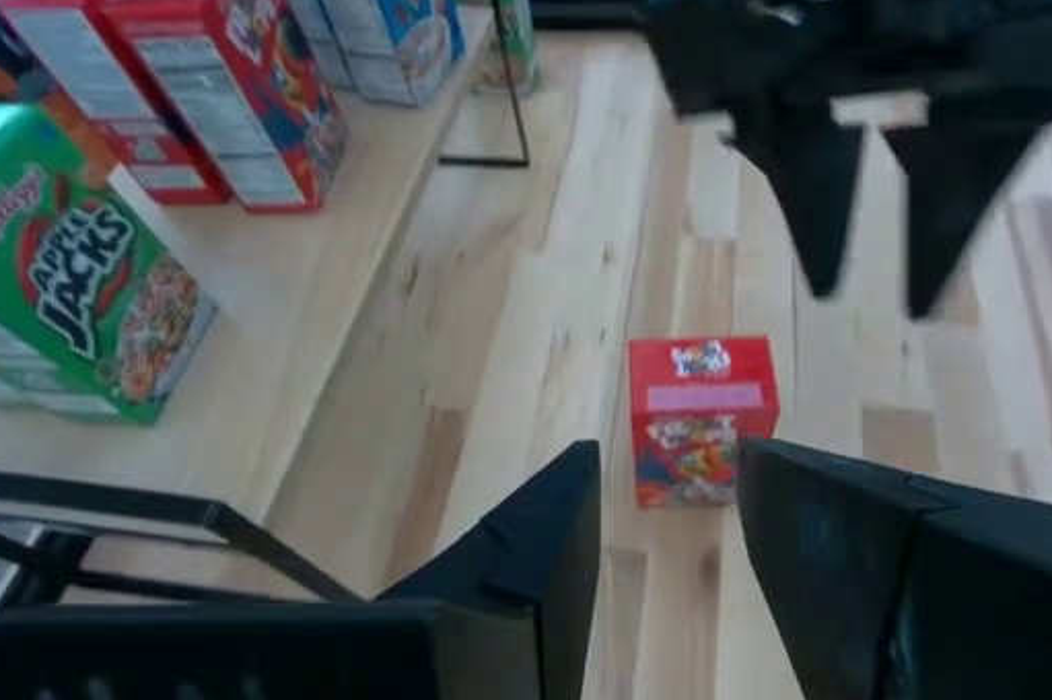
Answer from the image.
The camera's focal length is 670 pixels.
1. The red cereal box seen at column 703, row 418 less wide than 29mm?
nope
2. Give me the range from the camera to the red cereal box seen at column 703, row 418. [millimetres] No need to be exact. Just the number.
326
